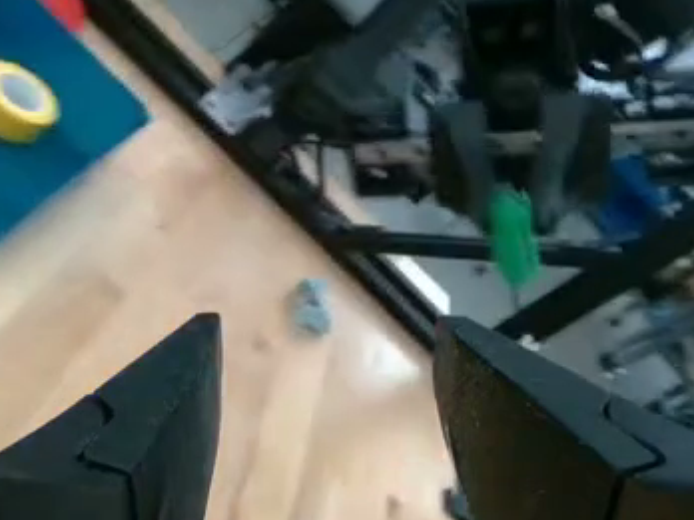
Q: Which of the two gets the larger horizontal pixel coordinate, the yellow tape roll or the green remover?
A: the green remover
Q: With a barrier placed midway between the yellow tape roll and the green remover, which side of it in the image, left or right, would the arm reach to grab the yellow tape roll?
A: left
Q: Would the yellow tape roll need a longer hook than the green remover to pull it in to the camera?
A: yes
